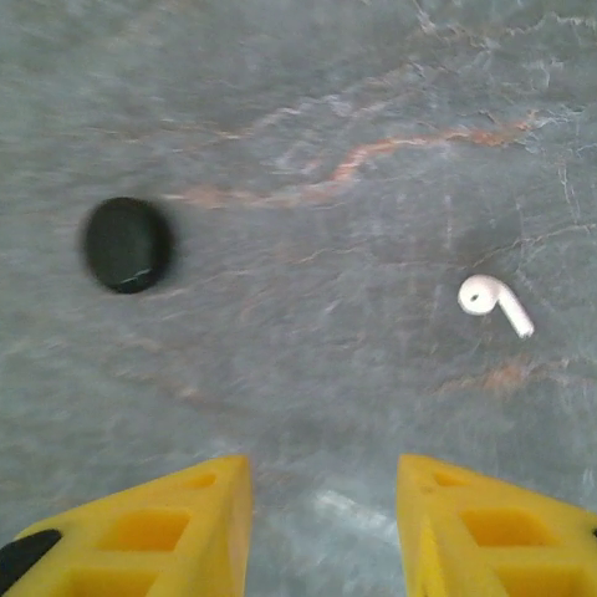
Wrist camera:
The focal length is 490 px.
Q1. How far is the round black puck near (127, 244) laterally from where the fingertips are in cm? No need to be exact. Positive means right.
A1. -10

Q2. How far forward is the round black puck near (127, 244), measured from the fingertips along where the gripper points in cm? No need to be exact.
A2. 16

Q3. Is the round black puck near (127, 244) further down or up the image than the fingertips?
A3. up

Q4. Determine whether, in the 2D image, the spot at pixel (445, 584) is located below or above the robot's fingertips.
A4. below

